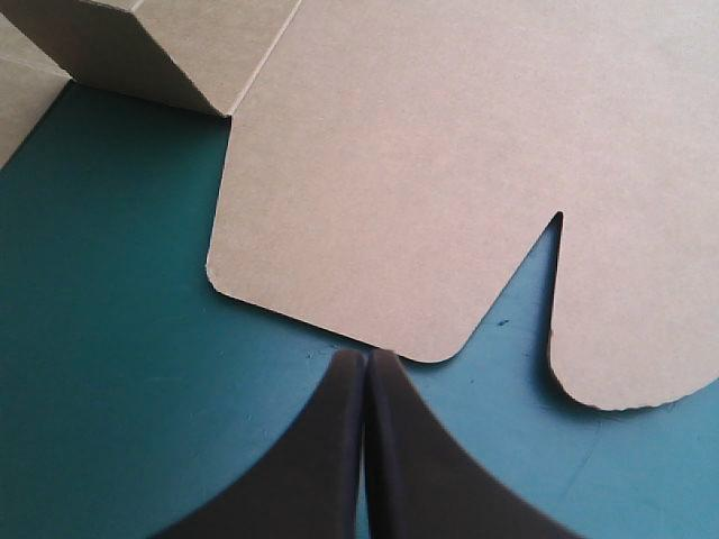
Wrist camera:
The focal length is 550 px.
depth of pixel (695, 198) relative to pixel (616, 416), how much more
[A] 0.05 m [B] 0.10 m
A
depth of pixel (30, 228) relative to pixel (530, 521), how much more
[A] 0.35 m [B] 0.22 m [C] 0.13 m [D] 0.58 m
B
depth of pixel (488, 109) relative to pixel (125, 492), how much more
[A] 0.04 m [B] 0.09 m [C] 0.40 m [D] 0.19 m
B
Calculate the distance from pixel (125, 492) to pixel (530, 521).
[A] 0.05 m [B] 0.10 m [C] 0.42 m [D] 0.21 m
D
Would you say pixel (327, 153) sits under 0.7 m away from the camera?
[A] No [B] Yes
B
Can you estimate how far pixel (327, 153) is from pixel (616, 416)?
[A] 0.18 m [B] 0.09 m [C] 0.13 m
A
